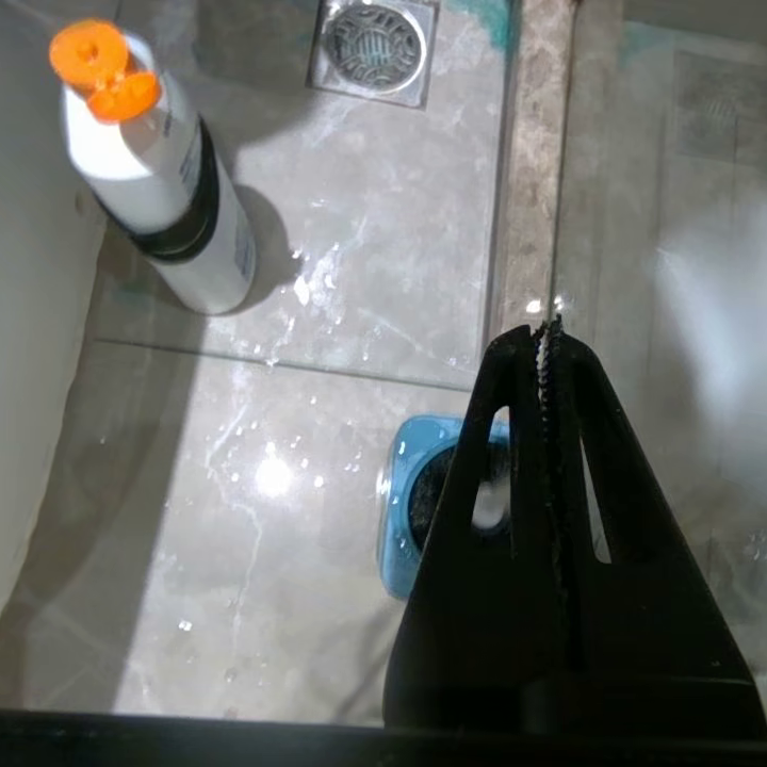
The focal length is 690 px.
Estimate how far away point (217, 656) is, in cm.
48.5
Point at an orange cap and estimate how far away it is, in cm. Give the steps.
Position in the image: (90, 51)
Opposite edges: (79, 90), (128, 51)
Span in pixels = √((128 − 79)² + (90 − 51)²) = 63 px
True span ≈ 2.6 cm
Distance from the camera = focal length × true span ÷ span in pixels = 690 × 2.6 ÷ 63 = 28.5 cm
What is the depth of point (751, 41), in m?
0.618
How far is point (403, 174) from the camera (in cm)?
57.1
